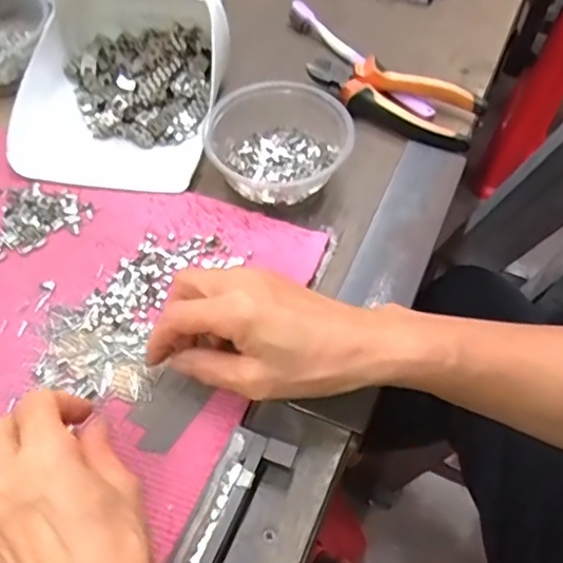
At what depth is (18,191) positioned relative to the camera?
0.458m

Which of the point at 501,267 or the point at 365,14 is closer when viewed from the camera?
the point at 365,14

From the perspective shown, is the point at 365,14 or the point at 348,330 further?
the point at 365,14

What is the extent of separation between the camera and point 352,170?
1.620ft

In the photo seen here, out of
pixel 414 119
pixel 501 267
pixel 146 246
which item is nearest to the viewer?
pixel 146 246

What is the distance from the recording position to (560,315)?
0.601m

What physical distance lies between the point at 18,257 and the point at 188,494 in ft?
0.690

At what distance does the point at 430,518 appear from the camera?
0.997 m

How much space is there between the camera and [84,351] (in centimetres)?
38.7

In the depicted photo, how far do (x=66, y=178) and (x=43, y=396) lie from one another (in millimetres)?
226

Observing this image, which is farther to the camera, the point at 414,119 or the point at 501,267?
the point at 501,267

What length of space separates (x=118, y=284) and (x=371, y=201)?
0.651 ft

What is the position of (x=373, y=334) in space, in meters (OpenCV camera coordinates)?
(0.050, 0.029, 0.324)

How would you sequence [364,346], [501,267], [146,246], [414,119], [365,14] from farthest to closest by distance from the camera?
1. [501,267]
2. [365,14]
3. [414,119]
4. [146,246]
5. [364,346]

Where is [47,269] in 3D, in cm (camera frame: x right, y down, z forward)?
(-16.3, -0.8, 42.1)

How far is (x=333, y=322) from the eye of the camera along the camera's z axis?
32.6 cm

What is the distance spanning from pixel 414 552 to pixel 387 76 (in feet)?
2.518

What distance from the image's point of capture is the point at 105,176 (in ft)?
1.562

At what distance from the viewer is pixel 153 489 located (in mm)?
342

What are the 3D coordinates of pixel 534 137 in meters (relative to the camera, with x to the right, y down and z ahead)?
(0.574, -0.327, 1.372)

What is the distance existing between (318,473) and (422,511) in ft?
2.392

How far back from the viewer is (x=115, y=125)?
0.487 metres

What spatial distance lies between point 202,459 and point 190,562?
61 mm
